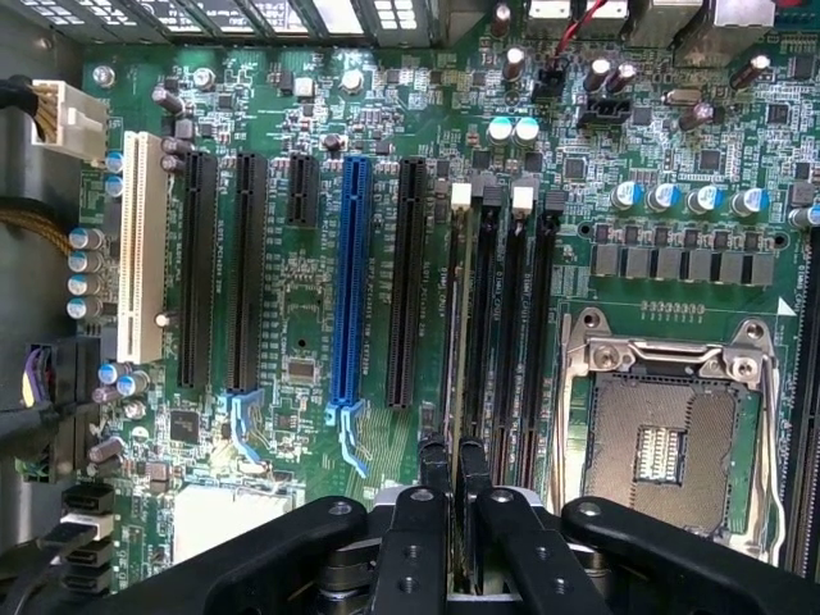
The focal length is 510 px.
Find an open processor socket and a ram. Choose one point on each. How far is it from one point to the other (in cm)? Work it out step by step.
Open processor socket: pixel (660, 437), depth: about 18.0 cm
Ram: pixel (465, 320), depth: about 18.4 cm
Gap in the image plane: about 8.1 cm
Depth gap = 18.4 - 18.0 = 0.4 cm
Total distance = sqrt(gap in the image plane^2 + depth gap^2) = sqrt(8.1^2 + 0.4^2) = 8.1 cm
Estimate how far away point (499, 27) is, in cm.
17.4
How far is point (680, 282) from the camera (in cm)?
17.8
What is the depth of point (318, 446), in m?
0.197
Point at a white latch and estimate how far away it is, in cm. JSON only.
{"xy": [460, 195], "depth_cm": 16.8}
